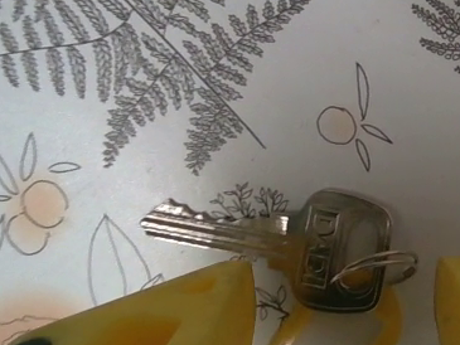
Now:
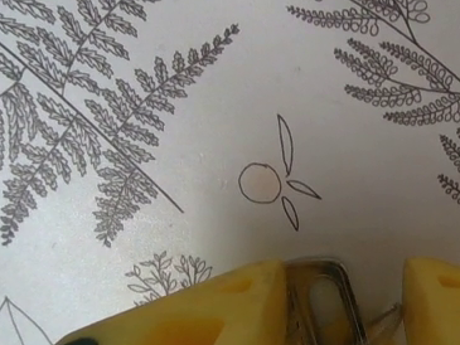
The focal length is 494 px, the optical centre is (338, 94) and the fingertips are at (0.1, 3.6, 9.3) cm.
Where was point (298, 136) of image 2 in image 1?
[374, 84]
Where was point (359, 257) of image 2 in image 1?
[422, 200]
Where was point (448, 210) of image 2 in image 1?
out of view
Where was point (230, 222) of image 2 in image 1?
[306, 159]
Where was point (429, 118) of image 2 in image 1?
out of view
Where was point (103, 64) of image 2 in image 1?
[201, 9]
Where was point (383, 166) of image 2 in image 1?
[452, 116]
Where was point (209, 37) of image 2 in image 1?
out of view
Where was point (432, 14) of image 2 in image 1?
out of view
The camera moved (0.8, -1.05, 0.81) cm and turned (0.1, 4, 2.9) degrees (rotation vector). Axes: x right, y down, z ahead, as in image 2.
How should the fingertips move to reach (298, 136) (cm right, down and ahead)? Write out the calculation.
In image 1: (374, 84)
Lens distortion: small
Corrected for the turn = (374, 84) rotated by (-0.1, -4, -2.9) degrees = (339, 84)
Parallax in y = 84 - 136 = -52 px
Pixels from centre = 84 - 94 = -10 px
Depth = (focal length * move down - pixels from centre * move ahead) / parallax = (494 * (-1.05) - (-10) * 0.81) / (-52) = (-518.7 - (-8.1)) / (-52) = -510.6 / (-52) = 9.8 cm
Right of the camera = (x - centre x) * depth / focal length = (298 - 338) * 9.8 / 494 = -0.8 cm
Down from the camera = (y - centre y) * depth / focal length = (136 - 94) * 9.8 / 494 = 0.8 cm
From the fingertips = (right, down, depth) - fingertips = (-0.8, 0.8, 9.8) - (0.1, 3.6, 9.3) = (-0.9, -2.8, 0.5) cm
Would the fingertips close on that exact spot? no
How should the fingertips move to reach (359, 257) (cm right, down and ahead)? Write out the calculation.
In image 1: (422, 200)
Lens distortion: small
Corrected for the turn = (422, 200) rotated by (-0.1, -4, -2.9) degrees = (392, 196)
Parallax in y = 196 - 257 = -61 px
Pixels from centre = 196 - 94 = 102 px
Depth = (focal length * move down - pixels from centre * move ahead) / parallax = (494 * (-1.05) - 102 * 0.81) / (-61) = (-518.7 - 82.62) / (-61) = -601.32 / (-61) = 9.9 cm
Right of the camera = (x - centre x) * depth / focal length = (359 - 338) * 9.9 / 494 = 0.4 cm
Down from the camera = (y - centre y) * depth / focal length = (257 - 94) * 9.9 / 494 = 3.3 cm
From the fingertips = (right, down, depth) - fingertips = (0.4, 3.3, 9.9) - (0.1, 3.6, 9.3) = (0.3, -0.3, 0.6) cm
Would the fingertips close on that exact spot? maybe
